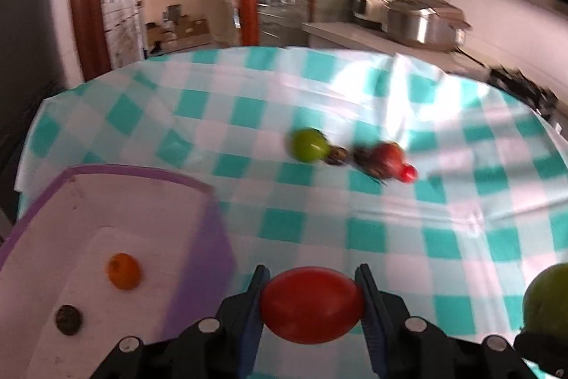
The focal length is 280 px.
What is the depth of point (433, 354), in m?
0.061
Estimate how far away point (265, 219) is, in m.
0.374
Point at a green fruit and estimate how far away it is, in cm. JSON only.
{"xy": [308, 145], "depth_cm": 43.7}
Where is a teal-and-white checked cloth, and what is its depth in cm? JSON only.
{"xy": [503, 202], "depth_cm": 35.6}
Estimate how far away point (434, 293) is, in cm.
30.5
